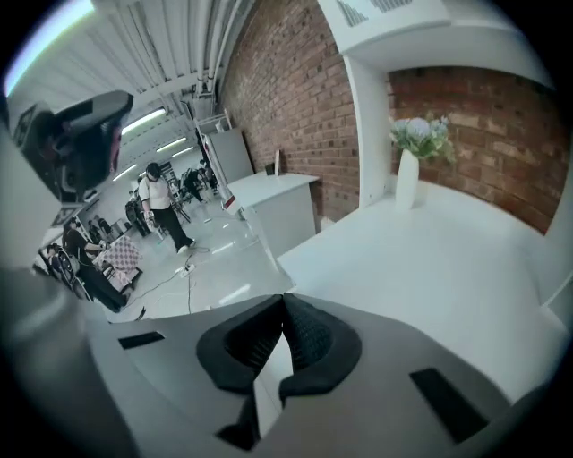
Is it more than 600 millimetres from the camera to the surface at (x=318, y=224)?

Yes.

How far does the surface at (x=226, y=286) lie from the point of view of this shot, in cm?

117.2 centimetres.

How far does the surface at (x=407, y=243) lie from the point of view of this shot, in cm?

27.3 centimetres.

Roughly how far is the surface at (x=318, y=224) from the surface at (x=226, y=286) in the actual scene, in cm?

105.2 centimetres.

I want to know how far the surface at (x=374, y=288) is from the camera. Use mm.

220 millimetres.

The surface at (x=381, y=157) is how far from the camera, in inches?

16.1 inches.

